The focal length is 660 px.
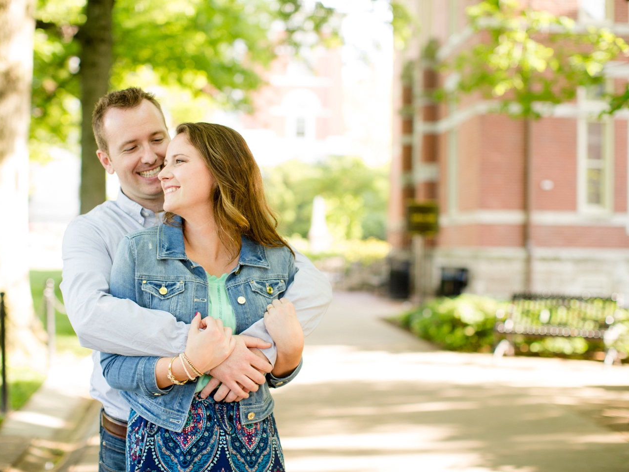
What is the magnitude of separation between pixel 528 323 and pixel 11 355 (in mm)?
6982

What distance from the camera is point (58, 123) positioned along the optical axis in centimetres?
1751

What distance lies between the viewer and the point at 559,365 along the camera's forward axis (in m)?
8.90

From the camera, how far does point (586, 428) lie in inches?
225

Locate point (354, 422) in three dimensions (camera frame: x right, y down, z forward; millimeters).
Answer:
(360, 1699, 5975)

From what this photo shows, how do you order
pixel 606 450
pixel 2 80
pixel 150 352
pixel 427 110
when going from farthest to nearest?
pixel 427 110 > pixel 2 80 > pixel 606 450 > pixel 150 352

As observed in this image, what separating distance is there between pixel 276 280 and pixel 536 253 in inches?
553

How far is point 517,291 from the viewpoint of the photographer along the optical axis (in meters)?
15.2

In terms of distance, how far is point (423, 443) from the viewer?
17.5 feet

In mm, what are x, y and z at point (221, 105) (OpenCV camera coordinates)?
(-2326, -3257, 16326)

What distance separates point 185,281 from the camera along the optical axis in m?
2.09

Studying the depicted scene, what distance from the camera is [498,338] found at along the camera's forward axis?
930cm

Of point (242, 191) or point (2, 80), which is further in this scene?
point (2, 80)

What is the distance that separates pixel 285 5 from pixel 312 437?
920cm

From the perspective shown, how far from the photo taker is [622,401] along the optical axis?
673 centimetres

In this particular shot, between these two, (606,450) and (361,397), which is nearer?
(606,450)

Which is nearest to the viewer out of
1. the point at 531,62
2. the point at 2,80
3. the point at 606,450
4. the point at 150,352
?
the point at 150,352

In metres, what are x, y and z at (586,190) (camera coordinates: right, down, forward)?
(6.51, -1.09, 15.78)

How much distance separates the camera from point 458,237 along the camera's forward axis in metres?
17.0

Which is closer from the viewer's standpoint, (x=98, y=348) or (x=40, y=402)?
(x=98, y=348)

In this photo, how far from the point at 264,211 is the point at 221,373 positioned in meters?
0.57

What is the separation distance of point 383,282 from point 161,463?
783 inches

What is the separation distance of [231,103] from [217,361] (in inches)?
577
